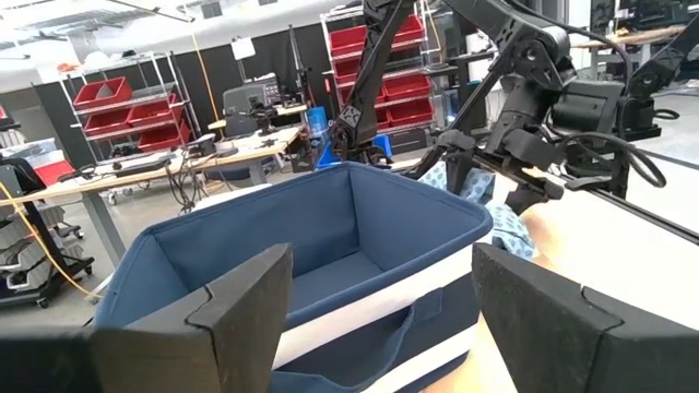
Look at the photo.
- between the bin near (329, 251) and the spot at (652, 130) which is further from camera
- The spot at (652, 130).
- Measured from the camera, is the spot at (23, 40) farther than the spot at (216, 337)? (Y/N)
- Y.
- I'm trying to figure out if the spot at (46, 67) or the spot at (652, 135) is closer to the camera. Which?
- The spot at (652, 135).
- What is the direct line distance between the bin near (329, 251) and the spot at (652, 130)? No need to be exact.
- 0.7 m.
